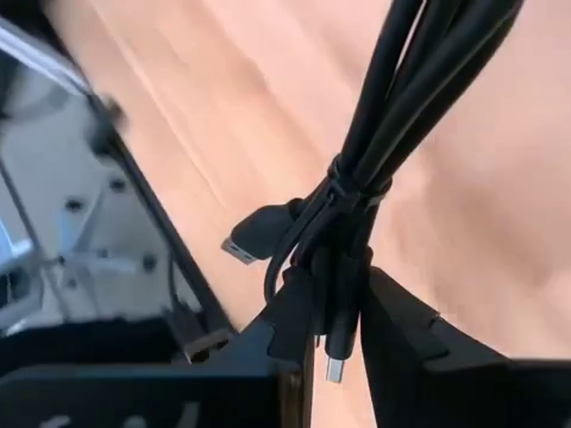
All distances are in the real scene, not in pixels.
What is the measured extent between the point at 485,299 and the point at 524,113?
9.5cm

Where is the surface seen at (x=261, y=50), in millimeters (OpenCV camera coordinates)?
(-16, -111, 265)

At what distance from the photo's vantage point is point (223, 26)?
11.11 inches

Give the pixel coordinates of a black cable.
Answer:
[343, 232]

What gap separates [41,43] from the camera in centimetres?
39.1

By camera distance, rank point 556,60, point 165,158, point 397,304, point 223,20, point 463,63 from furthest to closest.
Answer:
point 165,158 > point 223,20 > point 556,60 > point 397,304 > point 463,63

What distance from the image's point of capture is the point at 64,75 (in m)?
0.403

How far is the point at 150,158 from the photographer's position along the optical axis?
34.4 cm

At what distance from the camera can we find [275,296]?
8.5cm

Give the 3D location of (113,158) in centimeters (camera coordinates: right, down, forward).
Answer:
(-16.4, -5.3, 37.7)

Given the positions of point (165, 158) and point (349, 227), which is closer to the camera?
point (349, 227)

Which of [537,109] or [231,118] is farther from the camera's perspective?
[231,118]

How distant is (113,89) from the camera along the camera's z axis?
14.44 inches

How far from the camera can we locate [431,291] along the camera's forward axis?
0.215 m

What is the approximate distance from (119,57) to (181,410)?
38.3 cm

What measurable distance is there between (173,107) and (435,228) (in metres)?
0.228

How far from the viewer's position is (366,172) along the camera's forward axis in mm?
77

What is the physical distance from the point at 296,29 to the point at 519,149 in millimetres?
151
